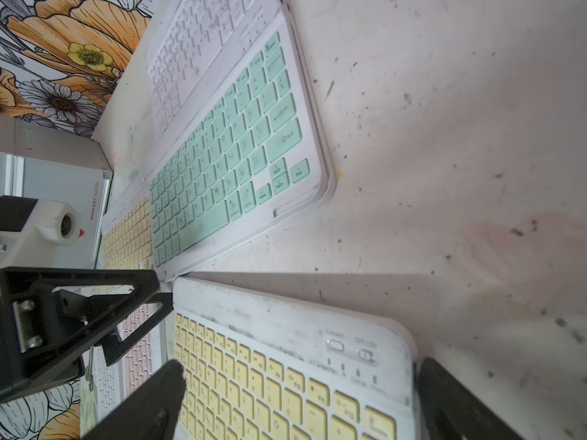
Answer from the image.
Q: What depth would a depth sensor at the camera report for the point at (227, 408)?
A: 19cm
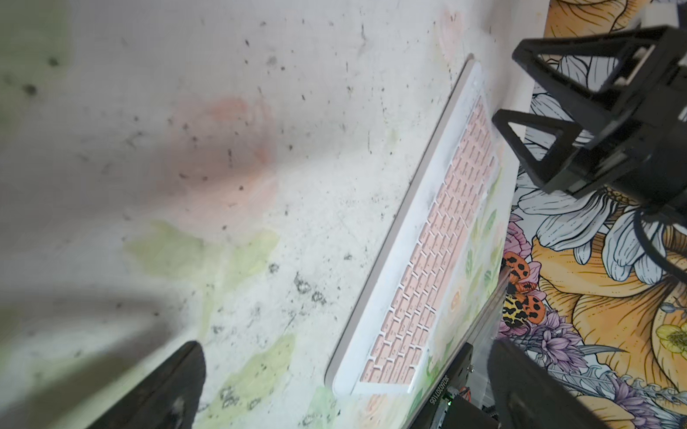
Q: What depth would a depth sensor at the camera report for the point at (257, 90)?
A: 10cm
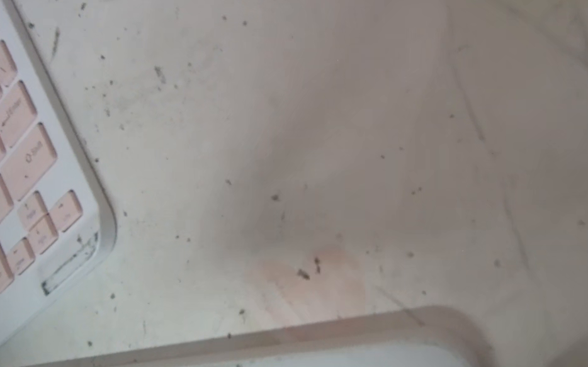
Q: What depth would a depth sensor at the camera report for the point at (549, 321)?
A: 9cm
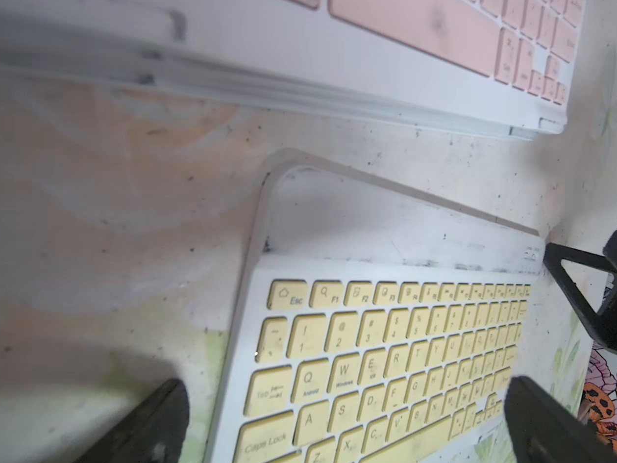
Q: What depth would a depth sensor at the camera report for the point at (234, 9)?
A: 6cm
